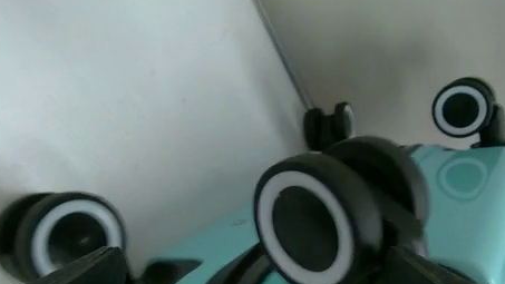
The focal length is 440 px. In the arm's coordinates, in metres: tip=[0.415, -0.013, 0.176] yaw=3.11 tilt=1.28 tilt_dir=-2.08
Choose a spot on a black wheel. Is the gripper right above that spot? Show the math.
Black wheel: pixel (317, 217)
Going straight down, the gripper lands at: (31, 257)
Gap right in the image ≈ 0.007 m
Gap up in the image ≈ 0.012 m
Image right, in the arm's axes = (cos(yaw), sin(yaw)) = (cos(3.11), sin(3.11)) = (-1.000, 0.032)
Image up, in the arm's axes = (-sin(yaw), cos(yaw)) = (-0.032, -1.000)
Move = gap right · image right + gap up · image up = 0.007 · (-1.000, 0.032) + 0.012 · (-0.032, -1.000) = (-0.007, -0.012) m
Goal = tip + move = (0.415, -0.013) + (-0.007, -0.012) = (0.408, -0.025) m
Length of the move = √((-0.007)² + (-0.012)²) = 0.014 m
Lined up (within 0.02 m)? 0.014 < 0.02, so yes
